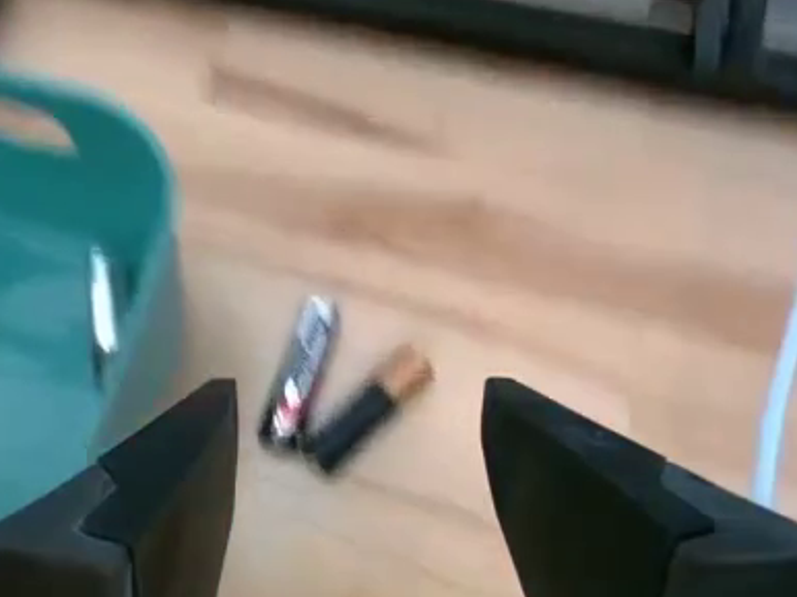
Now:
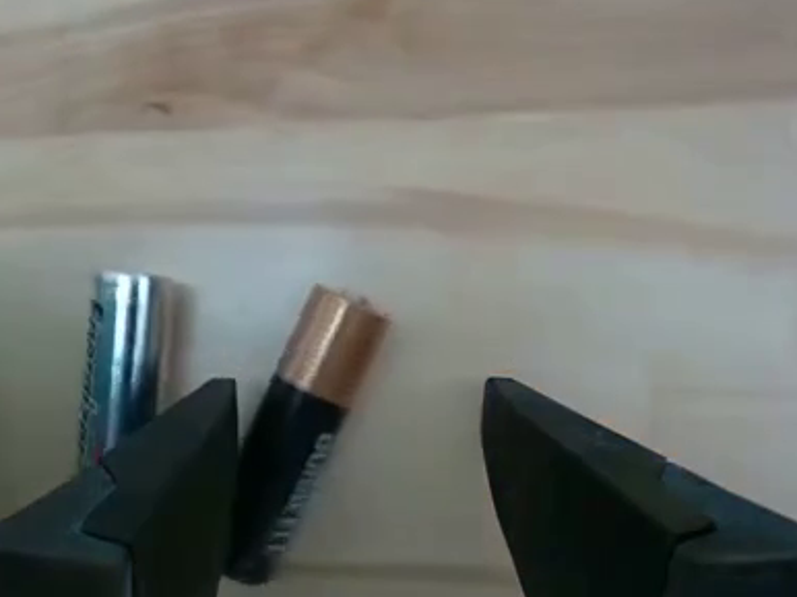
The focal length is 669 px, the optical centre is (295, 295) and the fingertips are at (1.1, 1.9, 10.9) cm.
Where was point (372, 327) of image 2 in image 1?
[427, 365]
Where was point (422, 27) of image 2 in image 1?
[480, 238]
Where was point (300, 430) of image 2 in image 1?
[374, 409]
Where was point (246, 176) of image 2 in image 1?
[382, 280]
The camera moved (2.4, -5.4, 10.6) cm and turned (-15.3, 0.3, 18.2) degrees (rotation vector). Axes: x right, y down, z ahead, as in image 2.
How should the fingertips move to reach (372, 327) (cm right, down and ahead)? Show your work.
Match in image 1: (427, 365)
Lens distortion: small
Corrected for the turn = (427, 365) rotated by (15.3, -0.3, -18.2) degrees = (412, 143)
Parallax in y = 143 - 327 = -184 px
Pixels from centre = 143 - 295 = -152 px
Depth = (focal length · move down - pixels from centre · move ahead) / parallax = (669 · (-5.4) - (-152) · 10.6) / (-184) = (-3612.6 - (-1611.2)) / (-184) = -2001.4 / (-184) = 10.9 cm
Right of the camera = (x - centre x) · depth / focal length = (372 - 295) · 10.9 / 669 = 1.3 cm
Down from the camera = (y - centre y) · depth / focal length = (327 - 295) · 10.9 / 669 = 0.5 cm
From the fingertips = (right, down, depth) - fingertips = (1.3, 0.5, 10.9) - (1.1, 1.9, 10.9) = (0.2, -1.4, 0.0) cm
Would closing now pinch that exact spot? maybe
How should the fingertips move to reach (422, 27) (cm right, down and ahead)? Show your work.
Match in image 1: (480, 238)
Lens distortion: small
Corrected for the turn = (480, 238) rotated by (15.3, -0.3, -18.2) degrees = (431, -8)
Parallax in y = -8 - 27 = -35 px
Pixels from centre = -8 - 295 = -303 px
Depth = (focal length · move down - pixels from centre · move ahead) / parallax = (669 · (-5.4) - (-303) · 10.6) / (-35) = (-3612.6 - (-3211.8)) / (-35) = -400.8 / (-35) = 11.5 cm
Right of the camera = (x - centre x) · depth / focal length = (422 - 295) · 11.5 / 669 = 2.2 cm
Down from the camera = (y - centre y) · depth / focal length = (27 - 295) · 11.5 / 669 = -4.6 cm
From the fingertips = (right, down, depth) - fingertips = (2.2, -4.6, 11.5) - (1.1, 1.9, 10.9) = (1.1, -6.5, 0.6) cm
Would closing now pinch that exact spot? no
